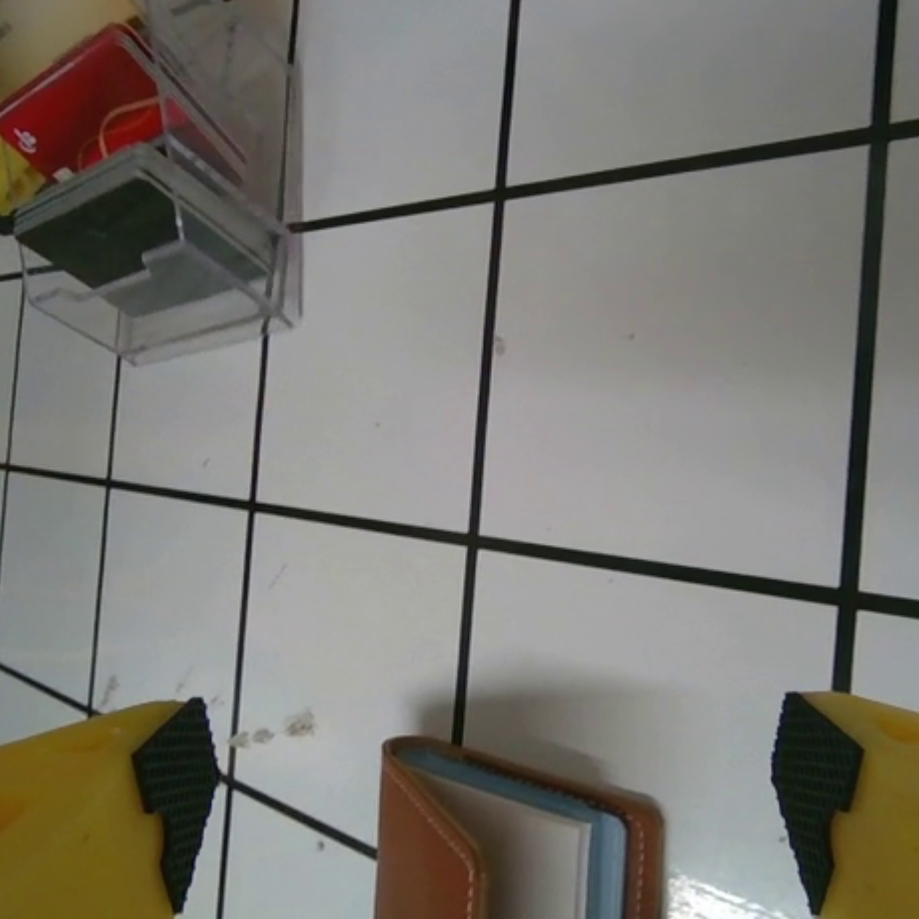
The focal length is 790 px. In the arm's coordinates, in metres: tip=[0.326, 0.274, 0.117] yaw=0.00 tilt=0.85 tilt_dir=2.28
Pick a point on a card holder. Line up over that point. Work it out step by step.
Card holder: pixel (438, 874)
Spot straight below the gripper: (769, 649)
Offset right in the picture ≈ -0.074 m
Offset up in the picture ≈ -0.055 m
Picture right, in the arm's axes = (cos(yaw), sin(yaw)) = (cos(0.00), sin(0.00)) = (1.000, 0.000)
Picture up, in the arm's axes = (-sin(yaw), cos(yaw)) = (0.000, 1.000)
Move = offset right × picture right + offset up × picture up = -0.074 × (1.000, 0.000) + (-0.055) × (0.000, 1.000) = (-0.074, -0.055) m
Target = tip + move = (0.326, 0.274) + (-0.074, -0.055) = (0.252, 0.219) m
Distance to move = √((-0.074)² + (-0.055)²) = 0.092 m
Already lined up (within 0.02 m)? 0.092 ≥ 0.02, so no
